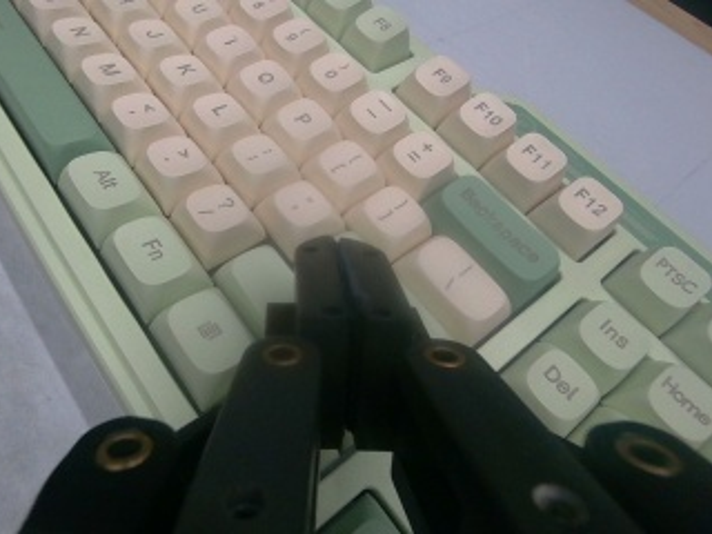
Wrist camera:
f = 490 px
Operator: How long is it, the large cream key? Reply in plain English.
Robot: The longest visible dimension of the large cream key is 2.6 cm.
